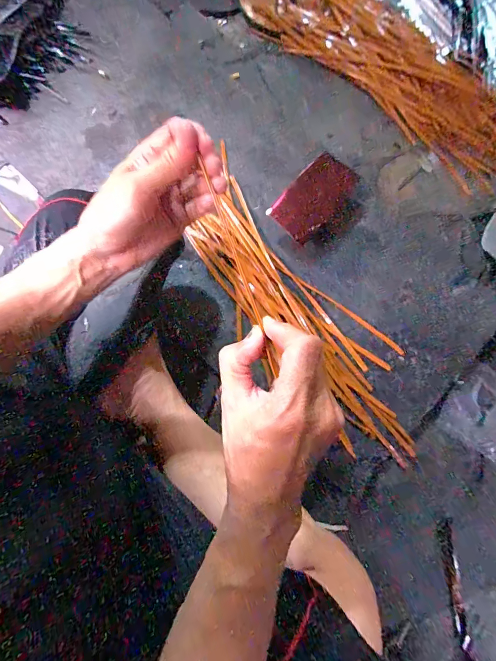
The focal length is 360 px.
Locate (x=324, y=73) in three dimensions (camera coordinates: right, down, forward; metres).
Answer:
(0.160, -0.541, 0.713)

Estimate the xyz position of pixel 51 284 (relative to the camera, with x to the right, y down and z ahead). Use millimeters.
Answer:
(-164, -39, 294)

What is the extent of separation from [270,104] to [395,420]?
642 mm

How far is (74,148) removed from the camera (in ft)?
2.20

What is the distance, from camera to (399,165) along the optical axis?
680 mm

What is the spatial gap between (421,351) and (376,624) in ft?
1.20

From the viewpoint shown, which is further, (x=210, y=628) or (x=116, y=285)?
(x=116, y=285)

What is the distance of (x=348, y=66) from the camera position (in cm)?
71.0

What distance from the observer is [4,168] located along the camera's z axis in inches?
25.42

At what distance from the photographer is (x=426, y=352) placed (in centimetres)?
60.3

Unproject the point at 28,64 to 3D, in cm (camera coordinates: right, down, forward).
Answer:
(-42.1, -51.2, 63.2)

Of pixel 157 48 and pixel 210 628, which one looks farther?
pixel 157 48

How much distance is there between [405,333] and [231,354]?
1.436 ft

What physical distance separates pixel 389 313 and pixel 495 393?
0.670 feet

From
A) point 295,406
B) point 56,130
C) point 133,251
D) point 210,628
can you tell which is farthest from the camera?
point 56,130

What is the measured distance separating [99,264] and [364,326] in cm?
44.6

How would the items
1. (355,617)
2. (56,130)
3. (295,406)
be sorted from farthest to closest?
1. (56,130)
2. (355,617)
3. (295,406)

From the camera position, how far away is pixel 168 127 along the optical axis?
0.25 meters

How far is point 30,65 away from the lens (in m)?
0.63

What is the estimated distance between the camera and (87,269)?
0.948ft

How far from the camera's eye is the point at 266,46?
2.375ft

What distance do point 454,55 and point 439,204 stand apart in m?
0.33

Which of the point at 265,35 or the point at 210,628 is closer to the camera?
the point at 210,628
